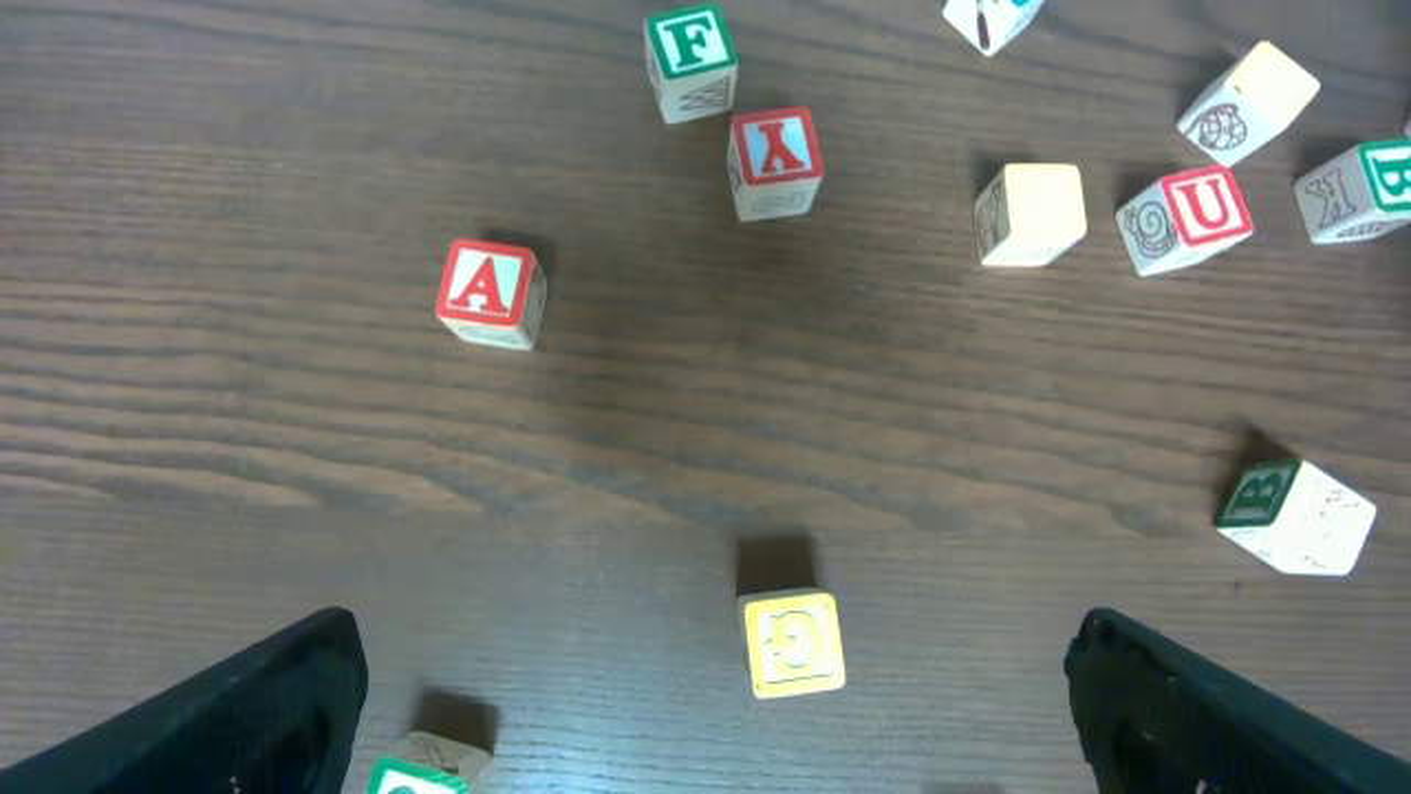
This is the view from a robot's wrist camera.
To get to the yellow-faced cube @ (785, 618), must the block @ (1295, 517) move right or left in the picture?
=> Left
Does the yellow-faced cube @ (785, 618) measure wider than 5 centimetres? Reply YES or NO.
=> NO
